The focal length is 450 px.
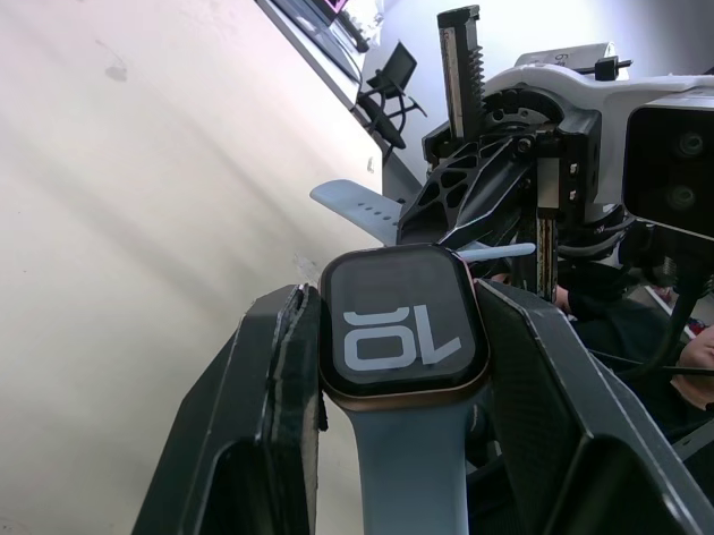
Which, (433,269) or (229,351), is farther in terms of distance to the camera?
(433,269)

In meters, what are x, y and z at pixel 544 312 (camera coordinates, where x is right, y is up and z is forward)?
(0.032, -0.008, 0.077)

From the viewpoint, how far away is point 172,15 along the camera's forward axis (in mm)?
319

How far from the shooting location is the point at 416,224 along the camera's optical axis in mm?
136

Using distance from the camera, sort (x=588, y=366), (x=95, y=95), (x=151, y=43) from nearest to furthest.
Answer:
(x=588, y=366) → (x=95, y=95) → (x=151, y=43)

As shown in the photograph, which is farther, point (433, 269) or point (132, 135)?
point (132, 135)

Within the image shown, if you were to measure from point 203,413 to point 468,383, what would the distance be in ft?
0.151

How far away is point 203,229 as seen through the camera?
0.202 metres

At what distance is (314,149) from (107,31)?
192mm

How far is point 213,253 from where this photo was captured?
198 millimetres

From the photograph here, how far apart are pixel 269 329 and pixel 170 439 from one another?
0.022m

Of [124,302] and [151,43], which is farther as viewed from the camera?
[151,43]

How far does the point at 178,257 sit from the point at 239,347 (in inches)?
4.85

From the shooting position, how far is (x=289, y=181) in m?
0.309

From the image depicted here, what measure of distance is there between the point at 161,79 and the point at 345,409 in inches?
9.40

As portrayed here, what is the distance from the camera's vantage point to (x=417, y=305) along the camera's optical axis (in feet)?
0.311

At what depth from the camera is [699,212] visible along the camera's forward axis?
129 millimetres

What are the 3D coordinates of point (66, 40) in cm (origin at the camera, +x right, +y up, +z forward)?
(-13.7, 10.7, 20.5)

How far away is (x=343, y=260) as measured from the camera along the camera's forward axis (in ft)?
0.352

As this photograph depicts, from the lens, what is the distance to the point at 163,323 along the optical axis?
0.509 ft

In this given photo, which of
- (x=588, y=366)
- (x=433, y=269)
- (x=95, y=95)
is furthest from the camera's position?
(x=95, y=95)

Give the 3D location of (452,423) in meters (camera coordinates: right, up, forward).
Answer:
(0.018, -0.030, 0.086)

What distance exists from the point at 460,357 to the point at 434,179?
7.2 cm
